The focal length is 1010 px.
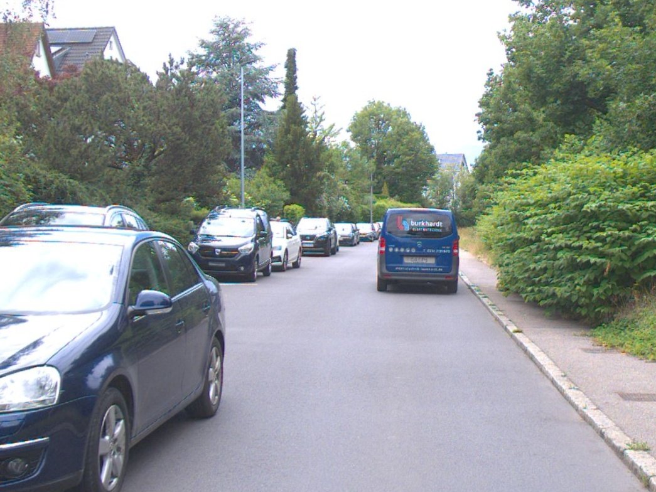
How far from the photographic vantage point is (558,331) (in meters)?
14.2

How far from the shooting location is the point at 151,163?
29819mm

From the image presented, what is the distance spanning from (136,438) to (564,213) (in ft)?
32.7

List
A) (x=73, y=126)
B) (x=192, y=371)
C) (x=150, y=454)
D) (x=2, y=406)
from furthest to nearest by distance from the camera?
1. (x=73, y=126)
2. (x=192, y=371)
3. (x=150, y=454)
4. (x=2, y=406)

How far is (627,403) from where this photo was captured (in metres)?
8.37

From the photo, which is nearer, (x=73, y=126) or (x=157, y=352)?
(x=157, y=352)

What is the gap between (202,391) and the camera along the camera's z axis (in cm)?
751

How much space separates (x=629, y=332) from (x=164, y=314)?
7897 millimetres

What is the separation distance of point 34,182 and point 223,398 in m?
18.5

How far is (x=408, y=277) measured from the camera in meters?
22.1

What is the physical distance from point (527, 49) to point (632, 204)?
15.2m

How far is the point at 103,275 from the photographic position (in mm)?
8740

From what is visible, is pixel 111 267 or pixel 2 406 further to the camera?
pixel 111 267

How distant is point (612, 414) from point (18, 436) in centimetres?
469

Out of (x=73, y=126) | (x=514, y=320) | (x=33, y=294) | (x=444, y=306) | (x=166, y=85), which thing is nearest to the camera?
(x=33, y=294)

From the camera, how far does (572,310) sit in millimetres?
15838

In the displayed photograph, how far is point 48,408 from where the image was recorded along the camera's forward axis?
5418 millimetres

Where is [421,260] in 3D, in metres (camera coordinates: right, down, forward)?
(2.07, 0.30, 22.30)

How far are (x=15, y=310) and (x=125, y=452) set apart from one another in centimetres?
120

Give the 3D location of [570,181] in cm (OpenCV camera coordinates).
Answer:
(363, -92, 1493)

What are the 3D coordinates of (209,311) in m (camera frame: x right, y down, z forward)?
(-0.88, 0.46, 7.75)

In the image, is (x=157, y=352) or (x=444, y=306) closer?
(x=157, y=352)

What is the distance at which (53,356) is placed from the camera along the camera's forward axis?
5.59m
